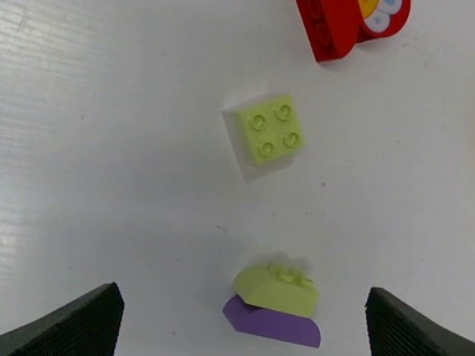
lateral move to align with the yellow-green lego seen at (272, 287):
right: 1.2 cm
end effector approach distance the yellow-green lego seen at (272, 287):
8.8 cm
